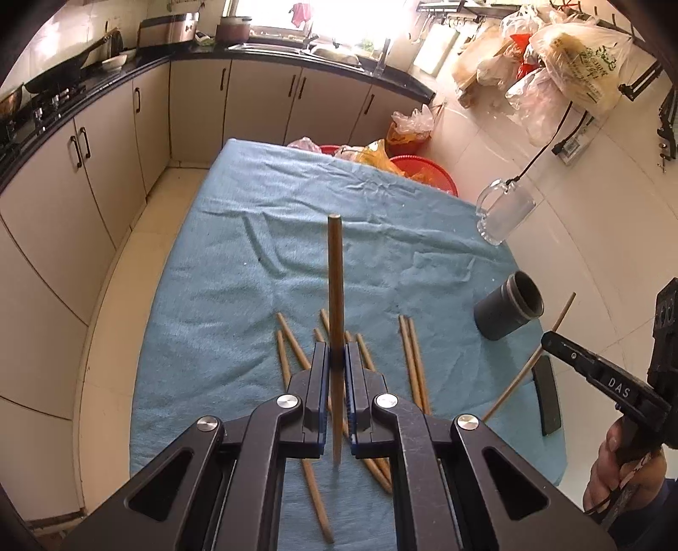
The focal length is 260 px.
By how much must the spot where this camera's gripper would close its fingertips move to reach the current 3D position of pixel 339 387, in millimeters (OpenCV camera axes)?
(1, 17, -10)

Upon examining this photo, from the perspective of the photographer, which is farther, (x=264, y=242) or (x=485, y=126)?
(x=485, y=126)

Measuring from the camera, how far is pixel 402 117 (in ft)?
3.54

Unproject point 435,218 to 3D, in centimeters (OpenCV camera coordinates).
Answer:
(20.9, -13.5, 51.2)

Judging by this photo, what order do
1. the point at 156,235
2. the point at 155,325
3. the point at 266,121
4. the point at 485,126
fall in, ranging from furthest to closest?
the point at 266,121 → the point at 156,235 → the point at 485,126 → the point at 155,325

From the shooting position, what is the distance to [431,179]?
3.051ft

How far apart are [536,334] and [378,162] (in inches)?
27.32

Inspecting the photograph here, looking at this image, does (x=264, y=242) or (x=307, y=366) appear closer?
(x=307, y=366)

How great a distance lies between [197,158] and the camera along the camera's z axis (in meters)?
1.33

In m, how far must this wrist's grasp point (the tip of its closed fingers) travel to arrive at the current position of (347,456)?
0.17

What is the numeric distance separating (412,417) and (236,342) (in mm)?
227

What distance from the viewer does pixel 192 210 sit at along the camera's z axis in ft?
1.06

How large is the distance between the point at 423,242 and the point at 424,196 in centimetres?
16.8

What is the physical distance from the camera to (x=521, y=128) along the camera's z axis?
0.60 m

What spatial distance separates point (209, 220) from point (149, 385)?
0.753 ft

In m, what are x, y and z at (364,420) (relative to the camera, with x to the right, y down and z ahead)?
(0.008, 0.042, 0.072)

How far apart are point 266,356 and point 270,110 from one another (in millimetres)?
1375

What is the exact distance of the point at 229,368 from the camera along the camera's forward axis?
9.34 inches

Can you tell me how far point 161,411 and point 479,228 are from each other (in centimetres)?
69.2

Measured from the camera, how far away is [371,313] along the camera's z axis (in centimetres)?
33.1

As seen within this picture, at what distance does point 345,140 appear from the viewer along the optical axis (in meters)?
1.35

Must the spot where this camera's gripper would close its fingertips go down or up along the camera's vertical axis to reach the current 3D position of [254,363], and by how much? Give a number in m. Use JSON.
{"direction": "down", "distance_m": 0.048}

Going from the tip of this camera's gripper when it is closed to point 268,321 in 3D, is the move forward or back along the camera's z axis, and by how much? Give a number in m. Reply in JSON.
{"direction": "forward", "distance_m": 0.150}

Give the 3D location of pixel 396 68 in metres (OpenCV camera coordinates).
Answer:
(0.413, -1.483, 1.321)

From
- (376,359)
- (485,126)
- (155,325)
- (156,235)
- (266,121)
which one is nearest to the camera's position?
(155,325)

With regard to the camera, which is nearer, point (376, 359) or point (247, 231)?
point (376, 359)

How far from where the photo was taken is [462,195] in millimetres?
928
